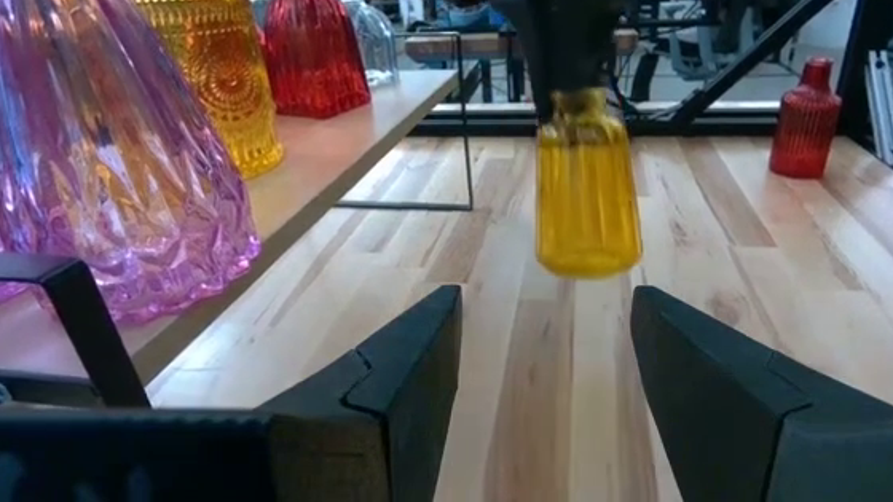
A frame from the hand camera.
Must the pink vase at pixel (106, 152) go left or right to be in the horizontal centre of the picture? right
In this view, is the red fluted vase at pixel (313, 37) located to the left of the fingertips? yes
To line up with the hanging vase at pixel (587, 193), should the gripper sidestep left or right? right
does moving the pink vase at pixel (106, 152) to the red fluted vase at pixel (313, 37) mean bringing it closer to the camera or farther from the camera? farther
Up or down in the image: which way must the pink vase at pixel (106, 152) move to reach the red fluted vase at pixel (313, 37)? up
